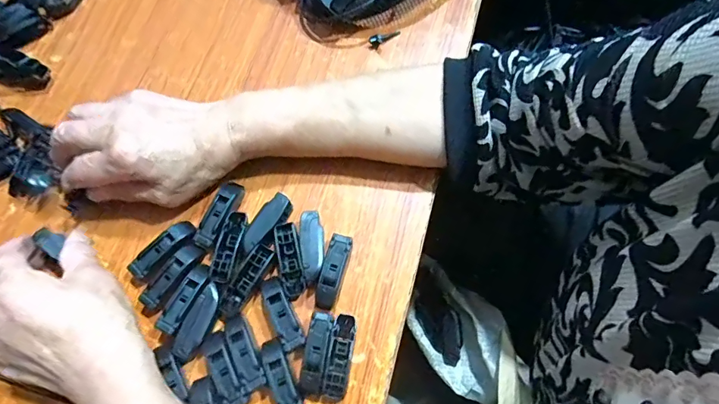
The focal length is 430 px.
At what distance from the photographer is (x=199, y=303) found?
0.317 meters

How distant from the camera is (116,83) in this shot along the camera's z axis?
16.06 inches

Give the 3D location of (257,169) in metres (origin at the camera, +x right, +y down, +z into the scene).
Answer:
(-0.086, -0.027, 0.365)

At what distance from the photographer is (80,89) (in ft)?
1.338

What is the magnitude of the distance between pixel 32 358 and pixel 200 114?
0.636 ft

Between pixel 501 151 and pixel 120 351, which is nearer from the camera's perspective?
pixel 120 351

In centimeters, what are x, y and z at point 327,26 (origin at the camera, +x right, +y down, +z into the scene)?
(-3.0, -16.5, 40.9)

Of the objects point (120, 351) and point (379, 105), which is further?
point (379, 105)

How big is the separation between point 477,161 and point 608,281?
0.389 ft

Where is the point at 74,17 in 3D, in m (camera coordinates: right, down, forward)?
(-0.283, -0.184, 0.433)

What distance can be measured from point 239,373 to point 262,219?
0.366ft

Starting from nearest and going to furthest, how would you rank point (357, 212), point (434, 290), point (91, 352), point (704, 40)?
point (704, 40) → point (91, 352) → point (357, 212) → point (434, 290)

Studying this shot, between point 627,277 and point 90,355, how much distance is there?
0.318 m

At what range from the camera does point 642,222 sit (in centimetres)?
25.2

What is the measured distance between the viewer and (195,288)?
0.323 m

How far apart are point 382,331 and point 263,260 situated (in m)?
0.104

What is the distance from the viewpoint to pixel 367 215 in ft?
1.143

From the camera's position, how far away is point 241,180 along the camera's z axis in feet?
1.186

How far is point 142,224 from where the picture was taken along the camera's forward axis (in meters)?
0.358

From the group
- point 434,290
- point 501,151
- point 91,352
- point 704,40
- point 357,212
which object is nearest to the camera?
point 704,40

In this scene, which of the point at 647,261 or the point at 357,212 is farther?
the point at 357,212

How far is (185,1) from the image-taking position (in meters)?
0.434

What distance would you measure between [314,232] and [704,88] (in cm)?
24.9
